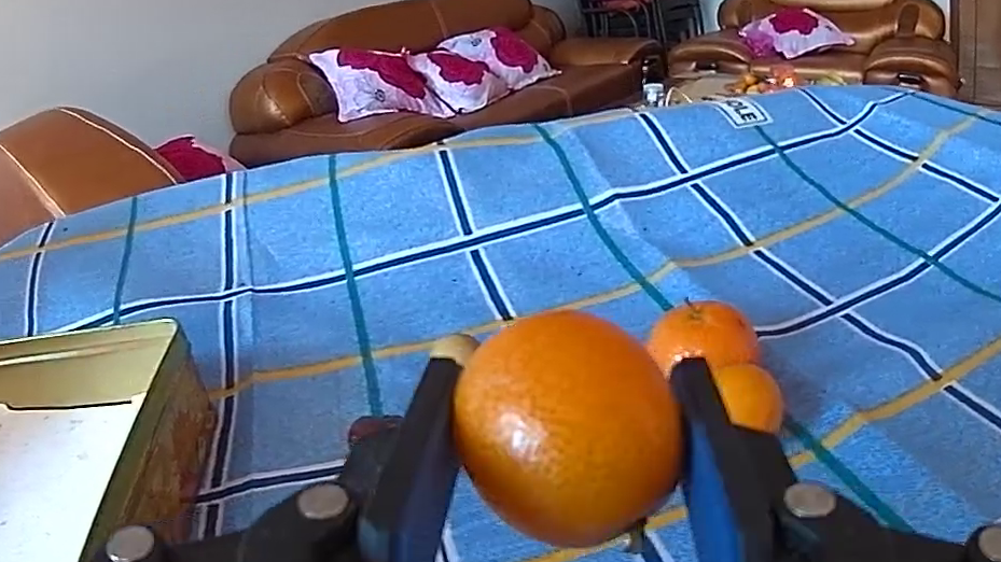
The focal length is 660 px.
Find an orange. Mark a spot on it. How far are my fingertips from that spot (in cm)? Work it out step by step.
Where the fingertips would meet: pixel (565, 381), depth: about 13.1 cm
Orange: pixel (564, 413), depth: about 9.3 cm
Ahead = object depth - fingertip depth = 9.3 - 13.1 = -3.8 cm
Right of the fingertips: about 0.0 cm
Down from the fingertips: about -0.5 cm
Total distance = sqrt(ahead^2 + right^2 + down^2) = sqrt((-3.8)^2 + 0.0^2 + (-0.5)^2) = 3.8 cm
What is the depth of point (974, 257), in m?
0.34
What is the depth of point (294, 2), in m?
2.74
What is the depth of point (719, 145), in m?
0.47
